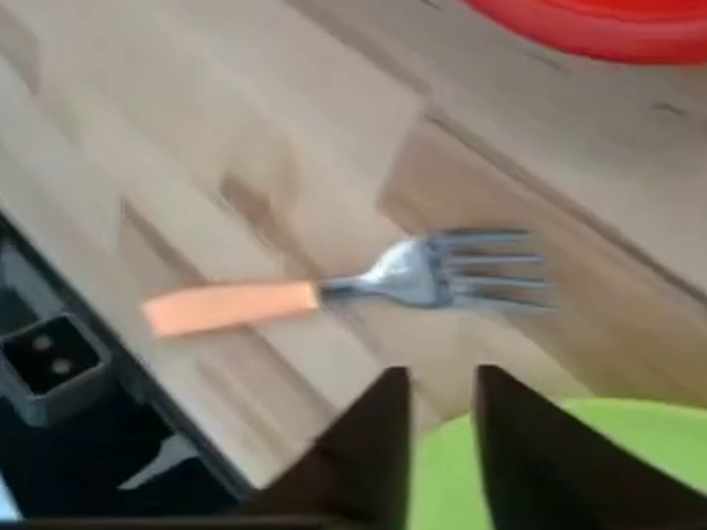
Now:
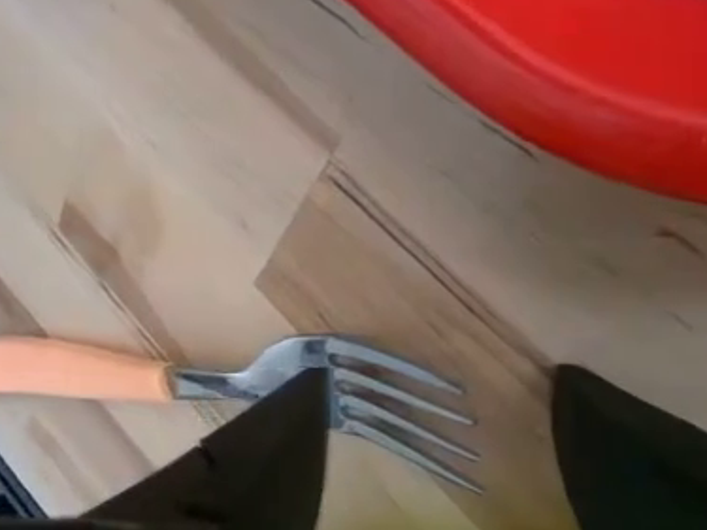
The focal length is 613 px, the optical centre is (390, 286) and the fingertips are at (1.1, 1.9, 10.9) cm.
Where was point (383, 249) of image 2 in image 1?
[467, 159]
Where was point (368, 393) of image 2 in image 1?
[464, 269]
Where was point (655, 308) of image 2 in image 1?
[657, 163]
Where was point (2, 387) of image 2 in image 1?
[181, 328]
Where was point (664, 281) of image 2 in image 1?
[663, 141]
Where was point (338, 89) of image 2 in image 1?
[424, 51]
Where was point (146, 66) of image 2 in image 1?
[285, 61]
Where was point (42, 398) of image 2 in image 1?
[212, 332]
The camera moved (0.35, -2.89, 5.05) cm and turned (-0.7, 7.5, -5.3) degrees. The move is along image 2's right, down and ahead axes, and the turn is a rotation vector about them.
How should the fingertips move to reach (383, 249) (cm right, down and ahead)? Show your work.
Same point in image 1: (467, 159)
Lens distortion: small
With the camera's turn undone = (467, 159) rotated by (0.7, -7.5, 5.3) degrees = (398, 156)
Disparity in y = 156 − 249 = -93 px
Pixels from centre = 156 − 286 = -130 px
Depth = (focal length × move down − pixels from centre × move ahead) / disparity = (613 × (-2.89) − (-130) × 5.05) / (-93) = (-1771.57 − (-656.5)) / (-93) = -1115.07 / (-93) = 12.0 cm
Right of the camera = (x − centre x) × depth / focal length = (383 − 390) × 12.0 / 613 = -0.1 cm
Down from the camera = (y − centre y) × depth / focal length = (249 − 286) × 12.0 / 613 = -0.7 cm
Offset = (right, down, depth) − fingertips = (-0.1, -0.7, 12.0) − (1.1, 1.9, 10.9) = (-1.2, -2.6, 1.1) cm
If I closed now, would that point be between the fingertips? no
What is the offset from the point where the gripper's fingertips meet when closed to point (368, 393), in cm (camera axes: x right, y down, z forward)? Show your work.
Same point in image 1: (464, 269)
Lens distortion: small
With the camera's turn undone = (464, 269) rotated by (0.7, -7.5, 5.3) degrees = (385, 265)
Disparity in y = 265 − 393 = -128 px
Pixels from centre = 265 − 286 = -21 px
Depth = (focal length × move down − pixels from centre × move ahead) / disparity = (613 × (-2.89) − (-21) × 5.05) / (-128) = (-1771.57 − (-106.05)) / (-128) = -1665.52 / (-128) = 13.0 cm
Right of the camera = (x − centre x) × depth / focal length = (368 − 390) × 13.0 / 613 = -0.5 cm
Down from the camera = (y − centre y) × depth / focal length = (393 − 286) × 13.0 / 613 = 2.3 cm
Offset = (right, down, depth) − fingertips = (-0.5, 2.3, 13.0) − (1.1, 1.9, 10.9) = (-1.6, 0.4, 2.1) cm
If I closed now, would that point be between the fingertips? no
